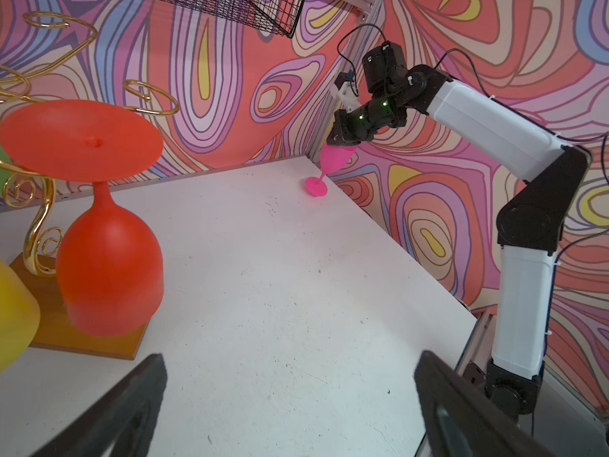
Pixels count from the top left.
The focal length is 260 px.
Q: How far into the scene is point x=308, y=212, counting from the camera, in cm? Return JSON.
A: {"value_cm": 73.8}
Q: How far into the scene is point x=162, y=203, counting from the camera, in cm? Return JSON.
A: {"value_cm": 56.0}
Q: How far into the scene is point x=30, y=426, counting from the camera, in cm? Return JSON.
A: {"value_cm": 28.0}
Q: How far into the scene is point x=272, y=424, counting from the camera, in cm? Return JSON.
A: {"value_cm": 37.8}
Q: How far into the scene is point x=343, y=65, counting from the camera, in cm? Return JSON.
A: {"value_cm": 80.6}
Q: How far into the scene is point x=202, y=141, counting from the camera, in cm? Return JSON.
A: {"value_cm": 65.5}
